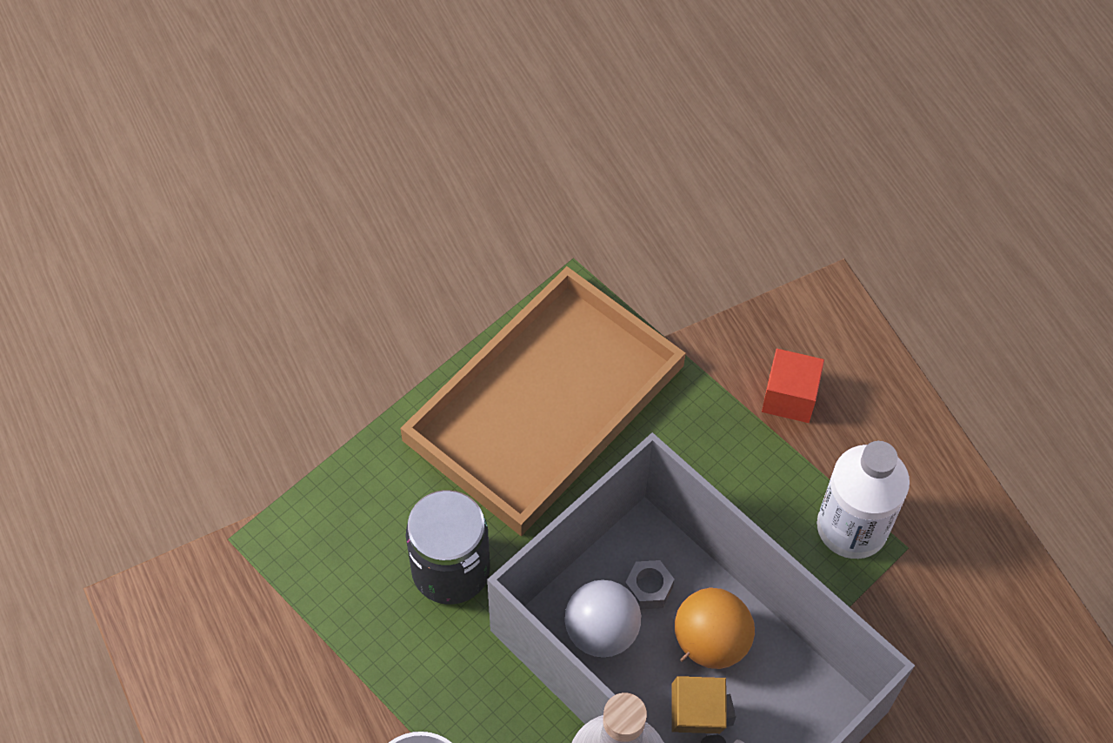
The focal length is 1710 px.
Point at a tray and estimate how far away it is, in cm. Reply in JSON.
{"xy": [543, 399], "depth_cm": 165.2}
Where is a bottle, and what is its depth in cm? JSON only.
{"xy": [863, 500], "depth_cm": 148.7}
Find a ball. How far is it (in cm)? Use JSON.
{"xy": [603, 619], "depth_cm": 145.7}
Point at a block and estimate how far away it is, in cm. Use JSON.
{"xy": [698, 705], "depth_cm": 142.9}
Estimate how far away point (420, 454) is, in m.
1.623
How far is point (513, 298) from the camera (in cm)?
280.0
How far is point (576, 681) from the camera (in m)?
1.427
